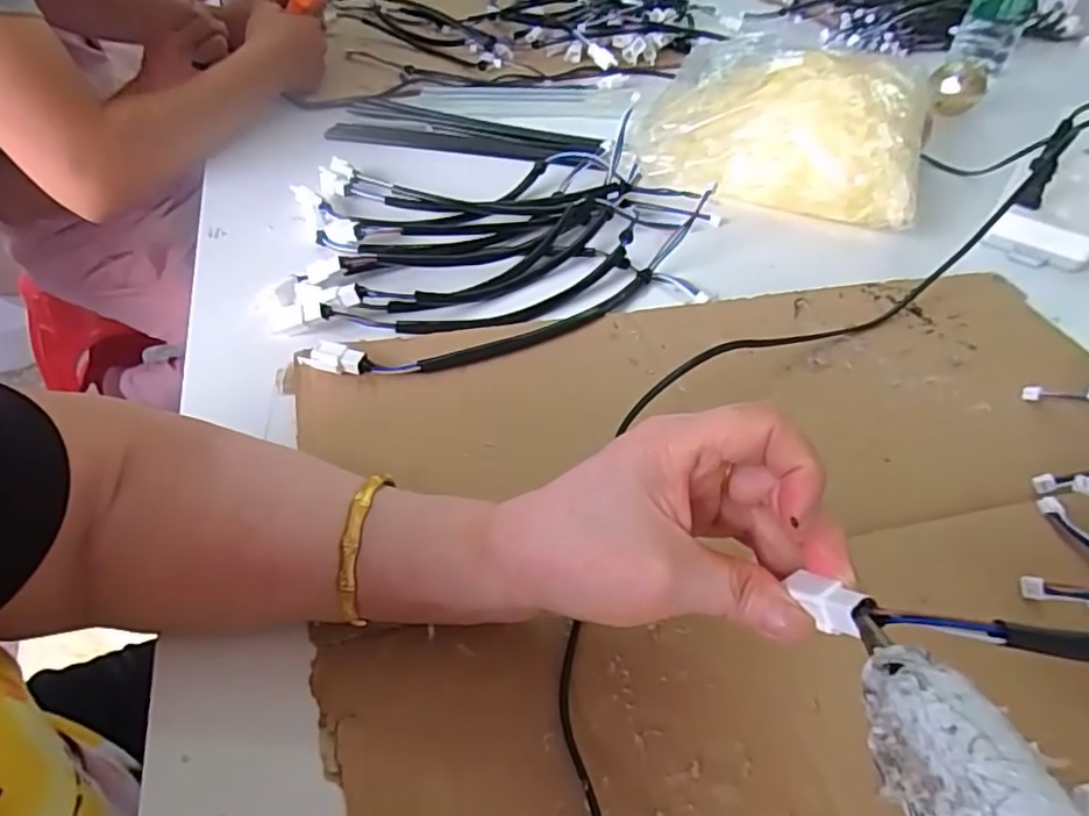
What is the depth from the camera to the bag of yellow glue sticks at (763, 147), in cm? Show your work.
Edges: (639, 117), (921, 157)
Physical span across the line of sight ≈ 25.0 cm
Span in the image = sqrt((921 - 639)^2 + (157 - 117)^2) = 285 px
Focal length ≈ 680 px
Depth = focal length * physical span / span in the image = 680 * 25.0 / 285 = 59.6 cm
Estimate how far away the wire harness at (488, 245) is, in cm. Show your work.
Edges: (275, 289), (681, 281)
Physical span across the line of sight ≈ 25.9 cm
Span in the image = sqrt((681 - 275)^2 + (289 - 281)^2) = 406 px
Depth = focal length * physical span / span in the image = 680 * 25.9 / 406 = 43.4 cm
